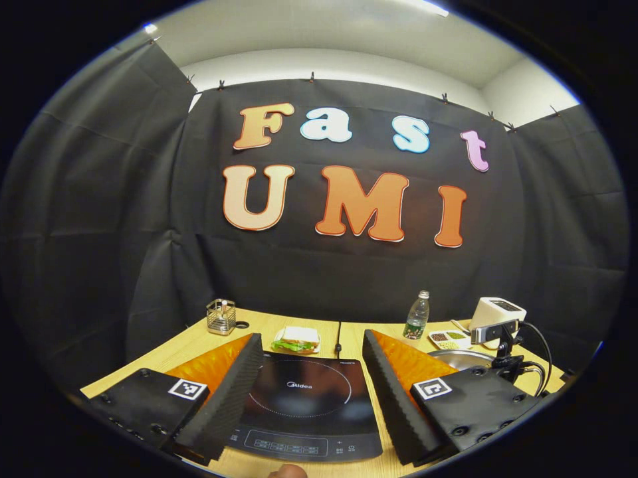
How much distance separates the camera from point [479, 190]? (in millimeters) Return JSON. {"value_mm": 809}
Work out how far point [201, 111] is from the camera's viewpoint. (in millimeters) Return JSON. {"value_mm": 819}
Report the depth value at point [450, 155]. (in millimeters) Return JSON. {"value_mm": 810}
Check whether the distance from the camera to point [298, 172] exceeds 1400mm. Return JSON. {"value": false}
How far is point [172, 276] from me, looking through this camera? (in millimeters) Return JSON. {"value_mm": 786}
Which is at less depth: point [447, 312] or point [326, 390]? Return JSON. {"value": "point [326, 390]"}
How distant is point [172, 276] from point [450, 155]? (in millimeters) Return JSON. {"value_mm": 1456}
